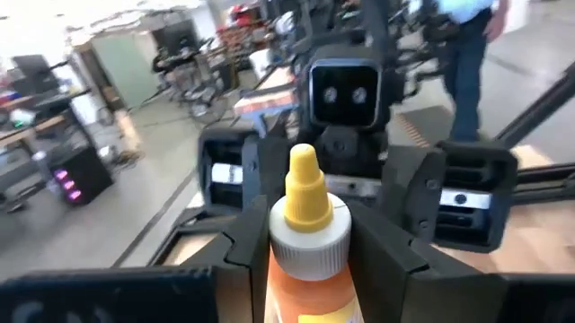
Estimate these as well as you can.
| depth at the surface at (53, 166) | 277 centimetres |
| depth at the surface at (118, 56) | 483 centimetres |
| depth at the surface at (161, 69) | 518 centimetres |
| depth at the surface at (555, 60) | 329 centimetres |
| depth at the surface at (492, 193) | 16 centimetres |
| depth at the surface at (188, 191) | 270 centimetres |
